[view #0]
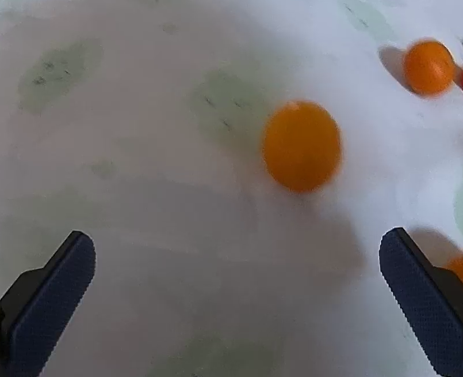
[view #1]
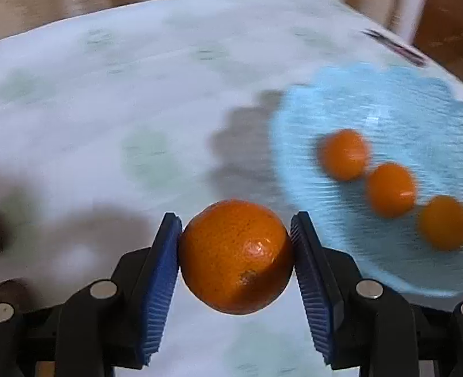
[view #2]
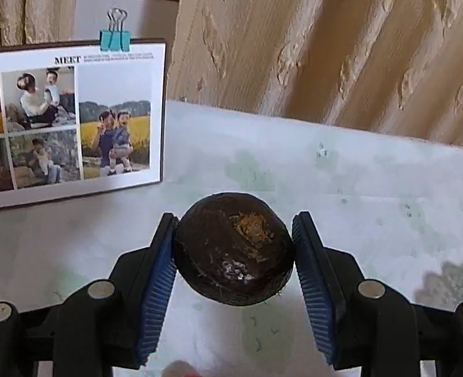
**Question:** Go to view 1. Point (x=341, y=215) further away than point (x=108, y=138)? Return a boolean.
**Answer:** false

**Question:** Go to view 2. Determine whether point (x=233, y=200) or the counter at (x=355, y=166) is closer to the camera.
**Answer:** point (x=233, y=200)

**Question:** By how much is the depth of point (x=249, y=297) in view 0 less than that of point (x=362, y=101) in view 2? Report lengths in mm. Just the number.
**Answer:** 599

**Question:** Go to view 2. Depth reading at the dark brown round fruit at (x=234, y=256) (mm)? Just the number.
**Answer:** 106

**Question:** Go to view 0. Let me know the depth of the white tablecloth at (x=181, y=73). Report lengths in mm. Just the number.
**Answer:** 211

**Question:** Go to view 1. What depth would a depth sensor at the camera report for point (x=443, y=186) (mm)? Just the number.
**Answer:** 268

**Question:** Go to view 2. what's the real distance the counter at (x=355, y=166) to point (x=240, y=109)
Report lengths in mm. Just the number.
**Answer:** 288

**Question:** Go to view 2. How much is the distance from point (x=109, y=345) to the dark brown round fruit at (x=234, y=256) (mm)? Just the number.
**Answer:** 49

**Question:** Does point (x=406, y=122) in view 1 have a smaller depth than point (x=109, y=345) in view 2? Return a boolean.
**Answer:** false

